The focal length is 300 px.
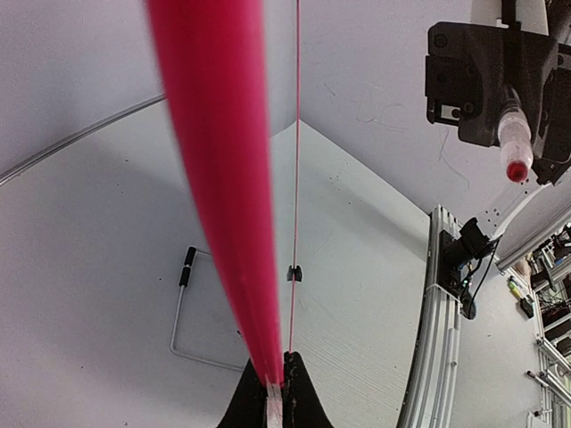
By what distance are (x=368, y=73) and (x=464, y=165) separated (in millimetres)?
350

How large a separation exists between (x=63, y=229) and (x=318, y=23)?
738 millimetres

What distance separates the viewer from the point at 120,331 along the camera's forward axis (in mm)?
308

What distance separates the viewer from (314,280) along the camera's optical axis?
0.480m

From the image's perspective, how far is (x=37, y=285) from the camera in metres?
0.287

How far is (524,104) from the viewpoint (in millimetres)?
106

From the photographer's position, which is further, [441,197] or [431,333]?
[441,197]

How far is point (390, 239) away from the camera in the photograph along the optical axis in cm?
63.2

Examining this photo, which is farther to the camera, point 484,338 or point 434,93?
point 484,338

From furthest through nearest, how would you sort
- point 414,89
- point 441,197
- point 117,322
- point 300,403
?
point 441,197
point 414,89
point 117,322
point 300,403

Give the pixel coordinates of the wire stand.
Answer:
[186, 275]

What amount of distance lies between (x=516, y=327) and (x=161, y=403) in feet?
2.892

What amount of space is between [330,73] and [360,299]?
1.902ft

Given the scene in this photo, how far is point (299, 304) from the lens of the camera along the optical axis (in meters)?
0.439

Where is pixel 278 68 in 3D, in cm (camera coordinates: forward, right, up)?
(80.7, 0.2, 40.2)

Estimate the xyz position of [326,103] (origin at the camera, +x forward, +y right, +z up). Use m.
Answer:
(0.805, 0.133, 0.291)

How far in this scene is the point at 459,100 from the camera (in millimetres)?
143

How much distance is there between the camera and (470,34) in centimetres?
11.2
